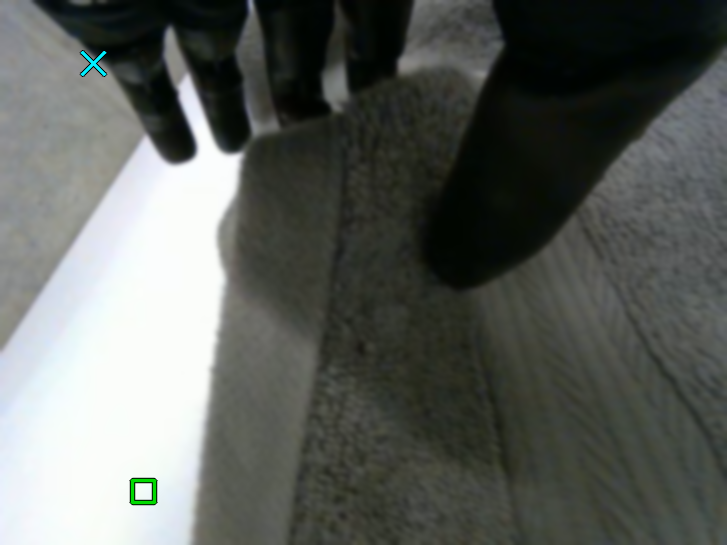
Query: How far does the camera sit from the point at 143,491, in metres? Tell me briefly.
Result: 0.234 meters or so.
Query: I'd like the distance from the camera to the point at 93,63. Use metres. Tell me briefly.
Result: Roughly 0.524 meters from the viewpoint.
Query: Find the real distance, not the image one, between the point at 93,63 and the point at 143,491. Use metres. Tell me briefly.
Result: roughly 0.511 meters
